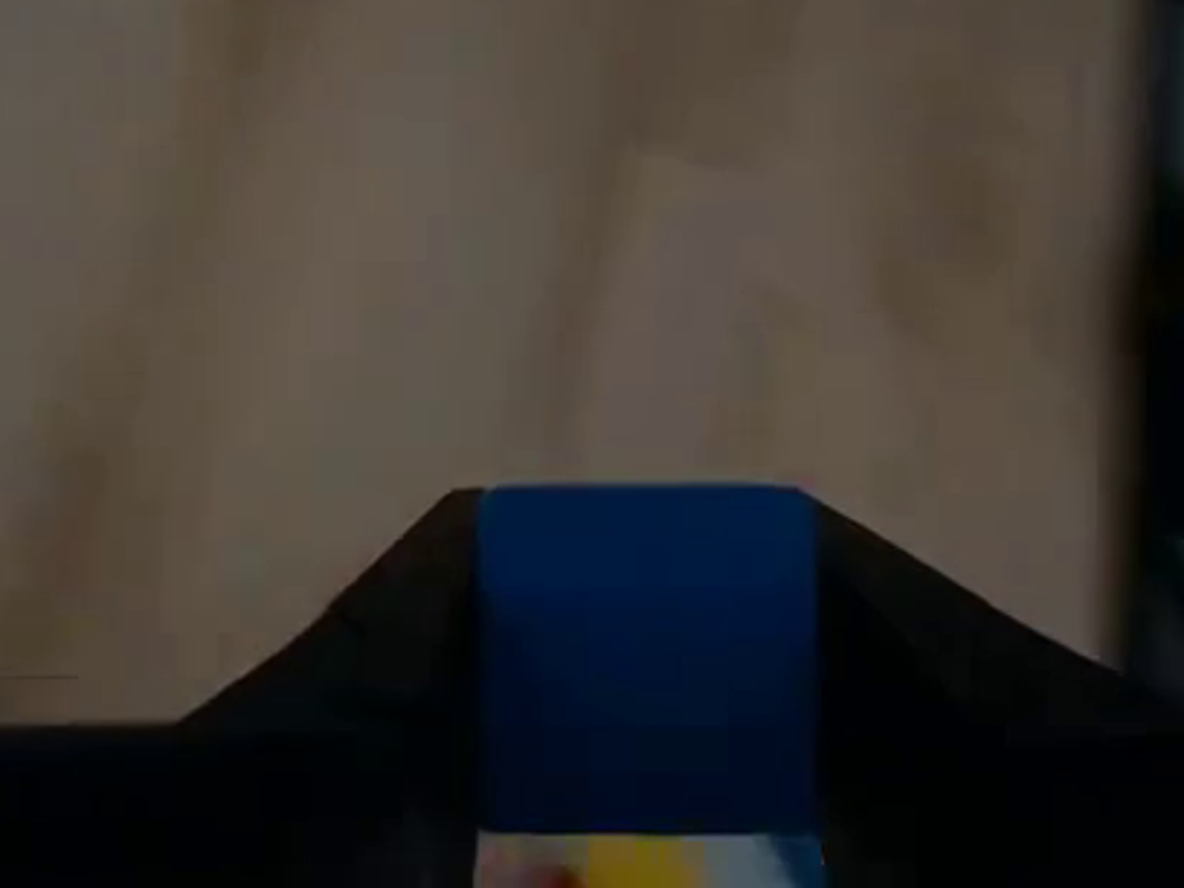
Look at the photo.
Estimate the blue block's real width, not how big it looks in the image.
1.1 inches
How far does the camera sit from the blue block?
3.0 inches
